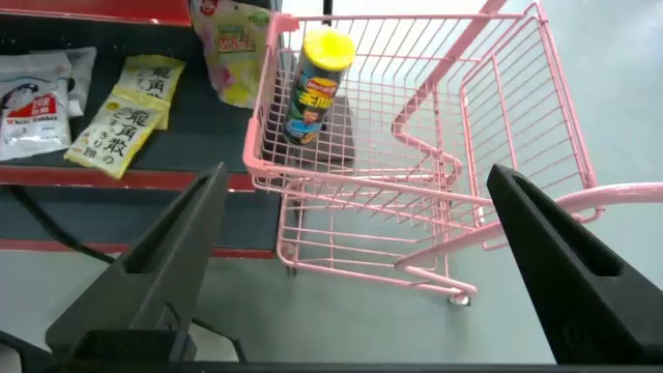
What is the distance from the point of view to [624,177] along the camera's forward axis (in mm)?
1412

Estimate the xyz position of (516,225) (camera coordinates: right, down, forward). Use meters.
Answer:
(0.055, 0.011, 0.099)

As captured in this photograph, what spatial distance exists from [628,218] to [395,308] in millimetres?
1002

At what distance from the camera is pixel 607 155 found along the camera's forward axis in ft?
4.735

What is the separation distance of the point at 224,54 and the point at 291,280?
2.361ft

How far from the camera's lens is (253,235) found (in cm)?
103.9

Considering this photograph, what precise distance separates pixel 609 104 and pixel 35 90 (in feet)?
6.781

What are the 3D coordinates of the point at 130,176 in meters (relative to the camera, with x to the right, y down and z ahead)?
(-0.397, -0.022, 0.687)

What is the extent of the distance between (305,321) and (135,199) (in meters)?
0.657

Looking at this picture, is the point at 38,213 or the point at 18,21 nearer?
the point at 18,21

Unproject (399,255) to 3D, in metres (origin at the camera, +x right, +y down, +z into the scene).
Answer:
(0.234, 0.223, 1.121)

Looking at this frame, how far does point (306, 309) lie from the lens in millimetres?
1082

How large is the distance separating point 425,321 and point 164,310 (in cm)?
114.3

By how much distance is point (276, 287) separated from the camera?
1100mm

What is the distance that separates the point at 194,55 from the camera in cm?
78.2

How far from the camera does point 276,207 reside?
107.1 cm

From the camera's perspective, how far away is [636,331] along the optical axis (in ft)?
0.205

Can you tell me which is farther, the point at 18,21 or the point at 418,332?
the point at 418,332

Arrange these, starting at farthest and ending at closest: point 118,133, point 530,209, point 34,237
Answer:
point 34,237, point 118,133, point 530,209

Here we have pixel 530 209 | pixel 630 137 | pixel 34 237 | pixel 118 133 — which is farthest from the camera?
pixel 630 137

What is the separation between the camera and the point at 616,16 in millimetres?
1752

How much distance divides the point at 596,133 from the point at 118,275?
6.165 ft

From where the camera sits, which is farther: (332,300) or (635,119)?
(635,119)
